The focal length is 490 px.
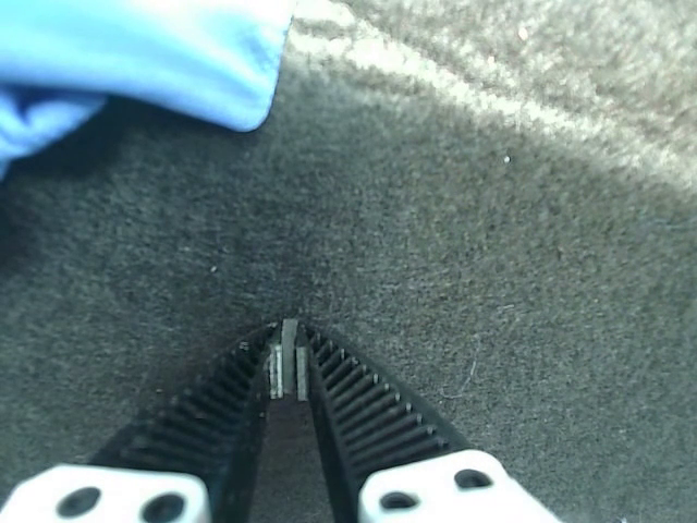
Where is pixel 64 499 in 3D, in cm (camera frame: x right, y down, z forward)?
(-4.0, 3.4, 6.9)

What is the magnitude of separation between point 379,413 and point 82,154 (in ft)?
0.283

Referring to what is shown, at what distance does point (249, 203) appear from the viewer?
0.123 m

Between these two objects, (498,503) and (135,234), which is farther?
(135,234)

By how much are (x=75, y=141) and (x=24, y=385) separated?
66mm

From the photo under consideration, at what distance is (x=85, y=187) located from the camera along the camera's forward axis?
0.114 m

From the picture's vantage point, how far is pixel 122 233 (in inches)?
4.68

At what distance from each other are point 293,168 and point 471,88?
0.050 m

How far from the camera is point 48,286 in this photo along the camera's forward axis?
0.120m

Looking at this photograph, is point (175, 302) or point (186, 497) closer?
point (186, 497)

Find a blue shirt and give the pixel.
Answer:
(143,56)

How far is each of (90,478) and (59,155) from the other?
0.072 m

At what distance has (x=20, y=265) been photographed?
4.60 inches

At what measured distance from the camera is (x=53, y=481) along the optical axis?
7.1 cm

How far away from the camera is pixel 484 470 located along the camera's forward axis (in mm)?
77

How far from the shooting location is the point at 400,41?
0.121 meters

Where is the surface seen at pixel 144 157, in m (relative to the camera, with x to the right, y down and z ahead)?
(-0.047, -0.023, 0.114)
